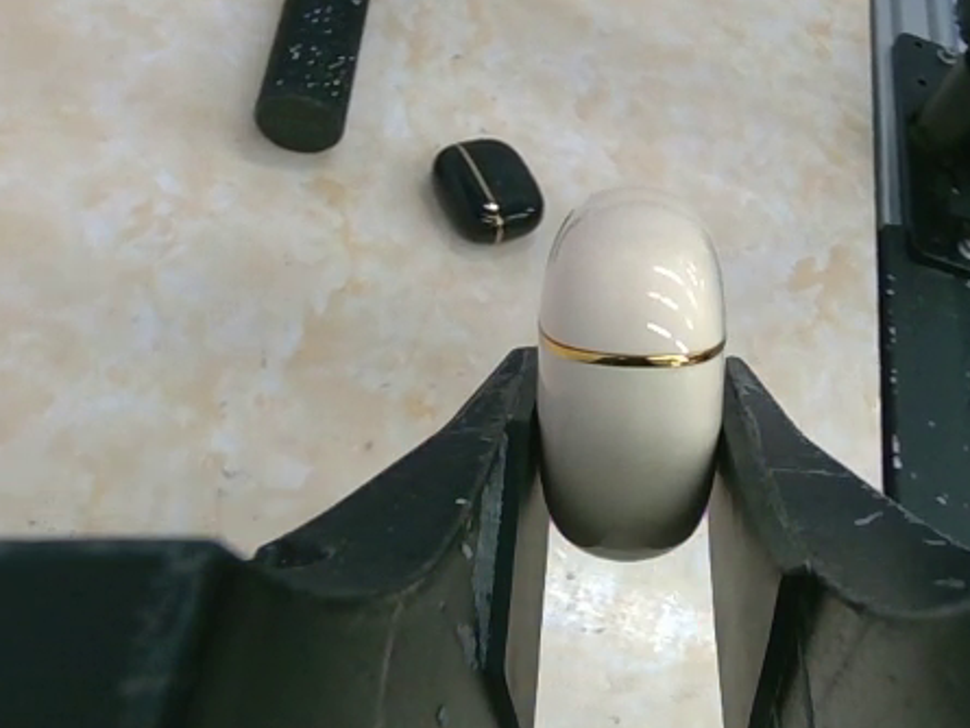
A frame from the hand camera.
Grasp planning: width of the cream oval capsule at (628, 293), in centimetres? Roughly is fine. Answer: 2 cm, roughly.
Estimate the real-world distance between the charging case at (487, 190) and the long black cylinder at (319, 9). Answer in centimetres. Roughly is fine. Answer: I get 12 cm.
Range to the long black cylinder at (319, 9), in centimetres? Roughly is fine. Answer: I'd estimate 44 cm.
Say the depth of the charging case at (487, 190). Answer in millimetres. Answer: Approximately 423 mm.
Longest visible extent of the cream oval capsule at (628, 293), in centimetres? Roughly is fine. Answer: About 4 cm.
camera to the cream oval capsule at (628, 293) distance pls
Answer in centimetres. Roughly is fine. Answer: About 11 cm from the camera.
